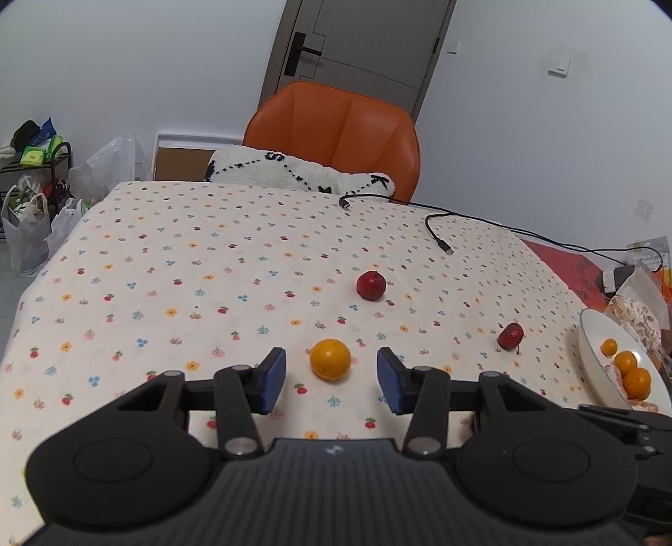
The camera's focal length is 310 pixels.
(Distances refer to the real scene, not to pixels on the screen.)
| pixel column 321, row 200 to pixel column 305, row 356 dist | 0.28 m |
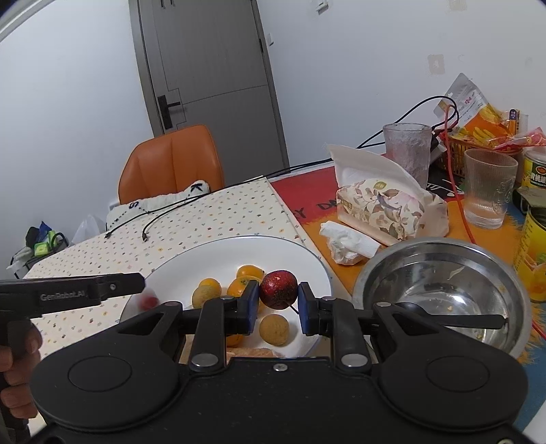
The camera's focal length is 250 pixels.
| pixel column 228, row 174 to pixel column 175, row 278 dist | 1.60 m |
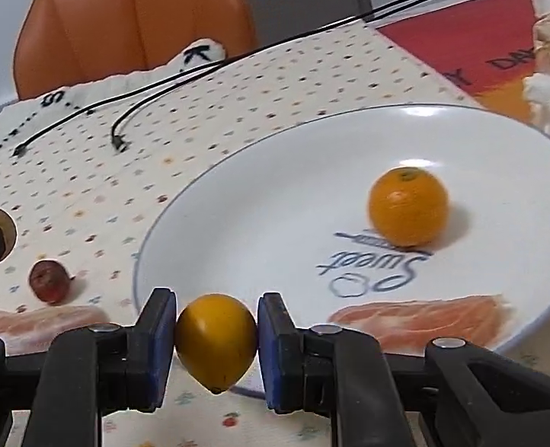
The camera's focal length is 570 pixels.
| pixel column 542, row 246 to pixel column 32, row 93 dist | 0.96 m |
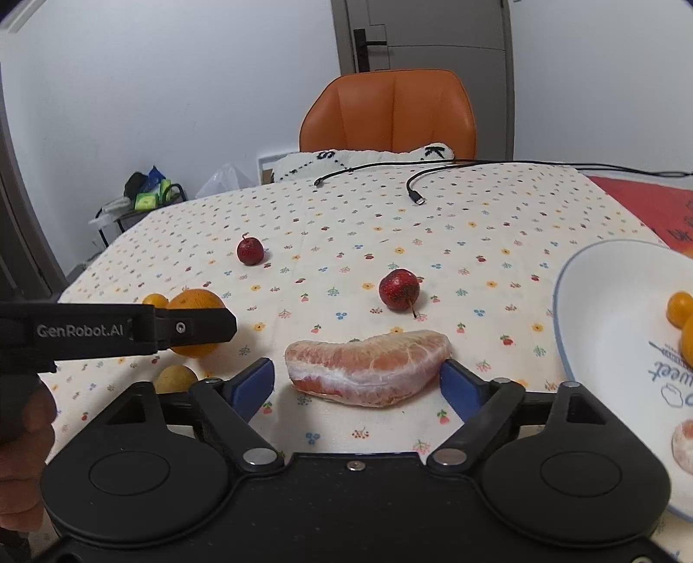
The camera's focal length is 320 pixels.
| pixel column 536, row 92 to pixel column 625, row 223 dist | 1.29 m |
